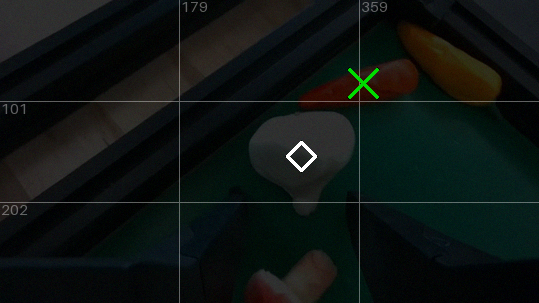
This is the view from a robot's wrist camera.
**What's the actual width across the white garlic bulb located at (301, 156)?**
36 millimeters

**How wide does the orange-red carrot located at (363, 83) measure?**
15 millimeters

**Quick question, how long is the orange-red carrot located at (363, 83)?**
56 millimeters

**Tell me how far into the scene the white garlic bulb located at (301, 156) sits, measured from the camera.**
92 millimeters

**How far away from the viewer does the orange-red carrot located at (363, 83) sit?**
118 millimeters

